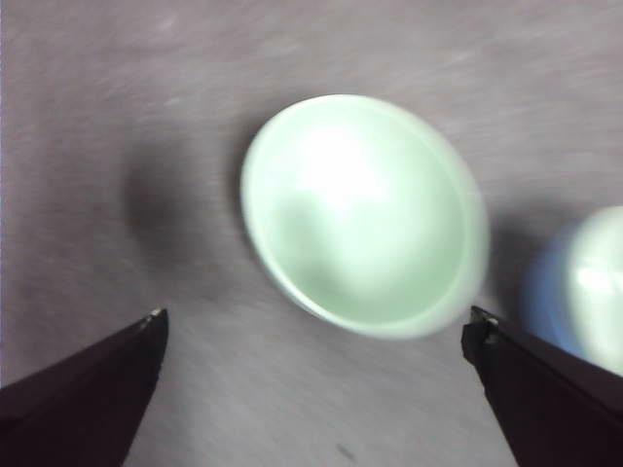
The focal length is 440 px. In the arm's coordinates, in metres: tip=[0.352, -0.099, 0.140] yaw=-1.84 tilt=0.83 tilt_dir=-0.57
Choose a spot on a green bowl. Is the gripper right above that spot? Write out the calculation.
Green bowl: at (364, 211)
Spot straight below the gripper: (248, 374)
Error right in the image ≈ 0.070 m
Error up in the image ≈ 0.107 m
Image right, in the arm's axes = (cos(yaw), sin(yaw)) = (cos(-1.84), sin(-1.84)) = (-0.266, -0.964)
Image up, in the arm's axes = (-sin(yaw), cos(yaw)) = (0.964, -0.266)
Move = error right × image right + error up × image up = 0.070 × (-0.266, -0.964) + 0.107 × (0.964, -0.266) = (0.085, -0.096) m
Goal = tip + move = (0.352, -0.099) + (0.085, -0.096) = (0.437, -0.195) m
Length of the move = √(0.085² + (-0.096)²) = 0.128 m
Lined up (within 0.02 m)? 0.128 ≥ 0.02, so no
